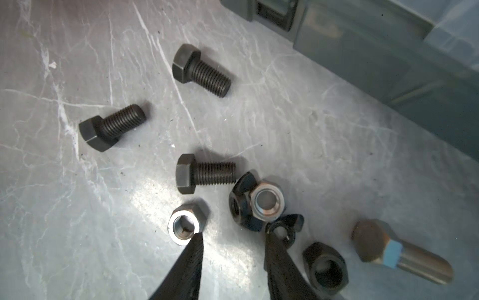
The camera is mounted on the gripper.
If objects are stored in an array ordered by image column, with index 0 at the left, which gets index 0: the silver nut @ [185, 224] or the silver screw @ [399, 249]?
The silver nut.
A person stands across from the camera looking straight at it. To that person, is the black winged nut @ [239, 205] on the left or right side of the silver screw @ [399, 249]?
Right.
